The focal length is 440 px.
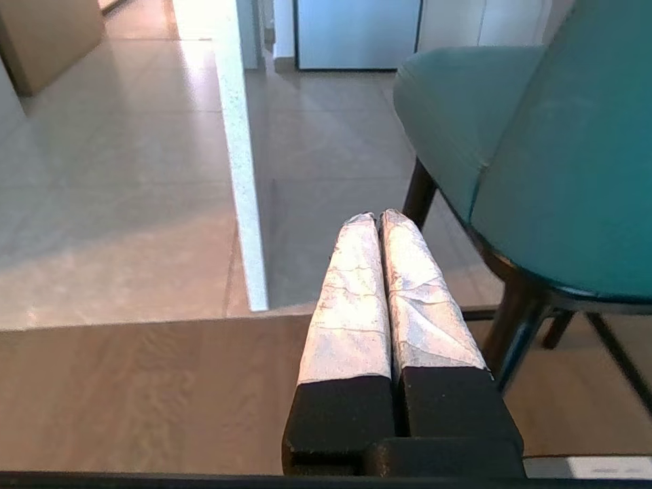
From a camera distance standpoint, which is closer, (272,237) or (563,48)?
(563,48)

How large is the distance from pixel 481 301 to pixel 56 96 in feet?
6.762

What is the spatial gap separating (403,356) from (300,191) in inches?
54.82

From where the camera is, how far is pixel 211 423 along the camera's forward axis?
32.17 inches

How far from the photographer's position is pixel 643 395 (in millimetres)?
676

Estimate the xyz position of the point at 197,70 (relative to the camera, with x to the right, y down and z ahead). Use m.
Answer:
(-0.673, -0.917, 2.347)

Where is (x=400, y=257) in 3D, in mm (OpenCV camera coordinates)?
(18, 3, 109)

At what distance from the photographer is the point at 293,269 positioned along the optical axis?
115.7 centimetres

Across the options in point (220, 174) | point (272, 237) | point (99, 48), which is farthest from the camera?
point (99, 48)

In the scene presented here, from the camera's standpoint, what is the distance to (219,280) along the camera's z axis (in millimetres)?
1114

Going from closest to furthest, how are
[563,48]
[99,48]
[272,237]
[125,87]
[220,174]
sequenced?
[563,48] < [272,237] < [220,174] < [125,87] < [99,48]

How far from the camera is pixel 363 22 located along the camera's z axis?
2.276 m

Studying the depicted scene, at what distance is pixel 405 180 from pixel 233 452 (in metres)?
1.046

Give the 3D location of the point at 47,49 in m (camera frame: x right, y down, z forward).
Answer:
(-1.364, -0.956, 2.187)

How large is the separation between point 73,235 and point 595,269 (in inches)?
51.29

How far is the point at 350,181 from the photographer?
59.50 inches

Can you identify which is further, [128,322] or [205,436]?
[128,322]

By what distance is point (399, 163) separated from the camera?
1.623m

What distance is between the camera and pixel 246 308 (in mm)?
1042

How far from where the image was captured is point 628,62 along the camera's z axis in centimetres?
20.7

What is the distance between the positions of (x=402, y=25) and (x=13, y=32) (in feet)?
5.926

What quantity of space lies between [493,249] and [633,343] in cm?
88.0

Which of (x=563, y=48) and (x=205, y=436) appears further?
(x=205, y=436)
